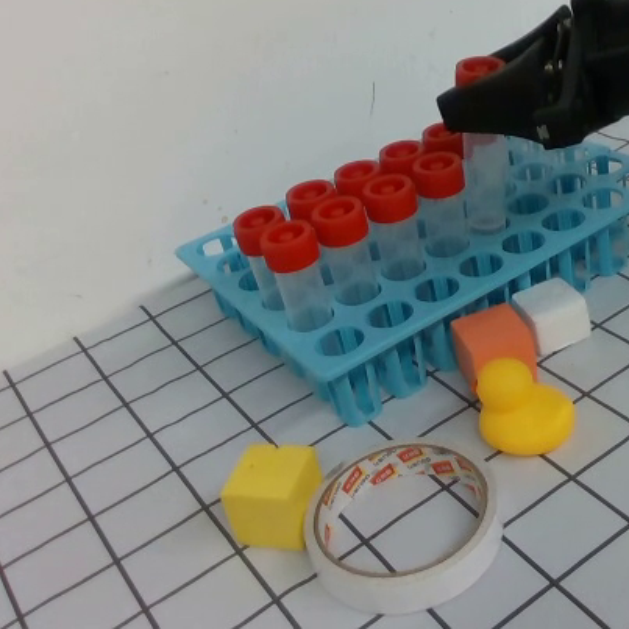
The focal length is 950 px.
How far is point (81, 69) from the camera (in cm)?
57.3
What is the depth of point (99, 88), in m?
0.583
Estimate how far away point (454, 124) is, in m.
0.505
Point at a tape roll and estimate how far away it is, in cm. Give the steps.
Position in the image: (414, 590)
Endpoints: (312, 564), (495, 491)
Size in pixels = √((495 - 312)² + (564 - 491)²) = 197 px
Physical size ≈ 8.6 cm
Depth = focal length · physical size / size in pixels = 950 · 8.6 / 197 = 41.5 cm
